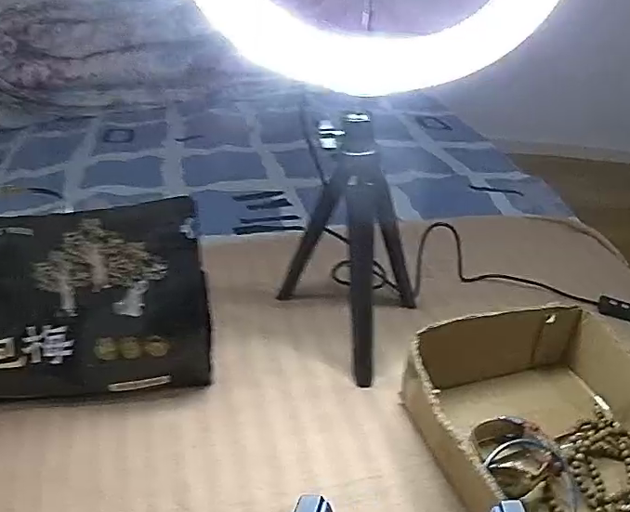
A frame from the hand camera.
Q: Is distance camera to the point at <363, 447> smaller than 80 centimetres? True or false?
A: true
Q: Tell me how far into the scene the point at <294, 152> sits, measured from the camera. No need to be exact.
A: 90 centimetres
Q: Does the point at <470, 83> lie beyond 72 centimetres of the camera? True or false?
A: true
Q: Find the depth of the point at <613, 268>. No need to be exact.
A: 63 centimetres
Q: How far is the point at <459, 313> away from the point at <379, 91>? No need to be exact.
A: 24 centimetres
